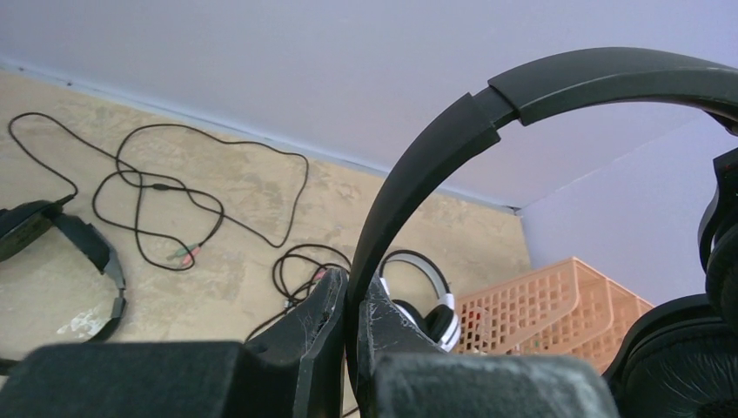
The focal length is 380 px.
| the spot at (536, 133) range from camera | 0.76 m. |
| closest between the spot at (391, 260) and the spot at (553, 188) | The spot at (391, 260). |
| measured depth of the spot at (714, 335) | 0.13 m. |
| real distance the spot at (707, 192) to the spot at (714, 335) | 0.77 m. |
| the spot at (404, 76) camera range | 0.60 m. |
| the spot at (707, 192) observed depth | 0.70 m. |
